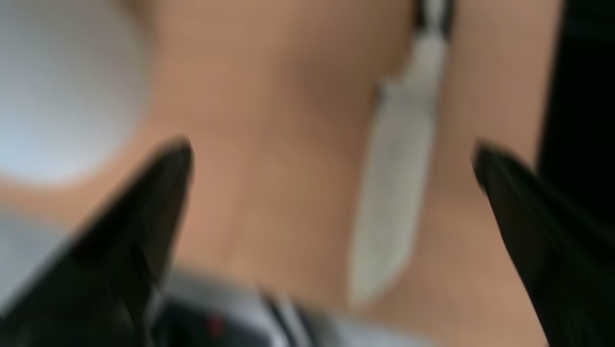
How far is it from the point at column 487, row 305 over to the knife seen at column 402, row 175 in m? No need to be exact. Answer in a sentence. A string stretched from the point at column 487, row 305 to the knife seen at column 402, row 175 would measure 0.11 m.
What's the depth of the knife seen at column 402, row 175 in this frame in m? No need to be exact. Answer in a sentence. Along the camera's viewing axis, the knife seen at column 402, row 175 is 0.27 m out.
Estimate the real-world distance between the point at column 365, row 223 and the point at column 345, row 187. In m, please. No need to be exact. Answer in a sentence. As the crow flies, the point at column 365, row 223 to the point at column 345, row 187 is 0.03 m.
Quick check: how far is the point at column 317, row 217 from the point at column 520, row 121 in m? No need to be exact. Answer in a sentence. The point at column 520, row 121 lies at a distance from the point at column 317, row 217 of about 0.17 m.
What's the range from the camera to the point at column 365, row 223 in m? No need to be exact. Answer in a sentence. Looking through the camera, the point at column 365, row 223 is about 0.27 m away.
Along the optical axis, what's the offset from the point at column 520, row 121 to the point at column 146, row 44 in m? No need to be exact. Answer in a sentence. The camera's distance to the point at column 146, row 44 is greater than its distance to the point at column 520, row 121 by 0.05 m.
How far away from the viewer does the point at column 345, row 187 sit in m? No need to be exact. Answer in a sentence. The point at column 345, row 187 appears at a camera distance of 0.29 m.
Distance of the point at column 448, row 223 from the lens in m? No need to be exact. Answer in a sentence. The point at column 448, row 223 is at a depth of 0.27 m.
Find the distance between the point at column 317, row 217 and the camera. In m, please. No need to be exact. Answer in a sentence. Seen from the camera, the point at column 317, row 217 lies at a depth of 0.28 m.
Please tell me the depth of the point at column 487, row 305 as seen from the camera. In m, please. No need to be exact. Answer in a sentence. From the viewpoint of this photo, the point at column 487, row 305 is 0.26 m away.
